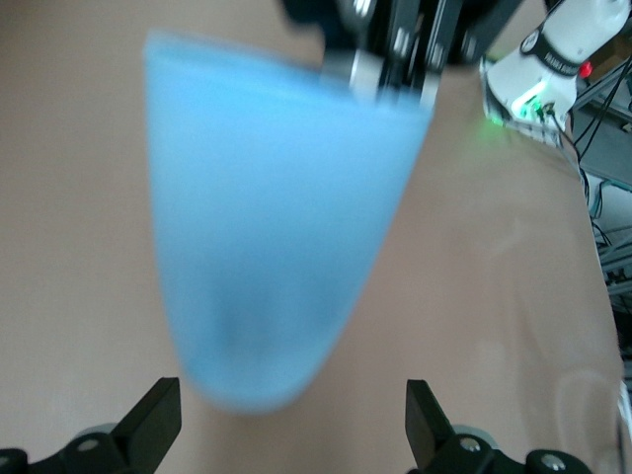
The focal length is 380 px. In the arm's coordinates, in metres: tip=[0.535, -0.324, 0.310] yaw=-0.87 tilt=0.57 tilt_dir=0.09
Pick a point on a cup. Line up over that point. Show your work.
Cup: at (276, 227)
Where the gripper would land: (244, 387)
Error right in the image: about -0.005 m, after correcting for the viewing angle (in raw pixels, the point is right of the landing spot)
Error up in the image: about 0.081 m
Image right, in the arm's axes = (cos(yaw), sin(yaw)) = (cos(-0.87), sin(-0.87)) = (0.645, -0.764)
Image up, in the arm's axes = (-sin(yaw), cos(yaw)) = (0.764, 0.645)
Move = error right * image right + error up * image up = -0.005 * (0.645, -0.764) + 0.081 * (0.764, 0.645) = (0.059, 0.056) m
New position = tip + move = (0.535, -0.324) + (0.059, 0.056) = (0.594, -0.268) m
Length of the move = sqrt(0.059^2 + 0.056^2) = 0.081 m
Lined up already (within 0.02 m)? 0.081 >= 0.02, so no
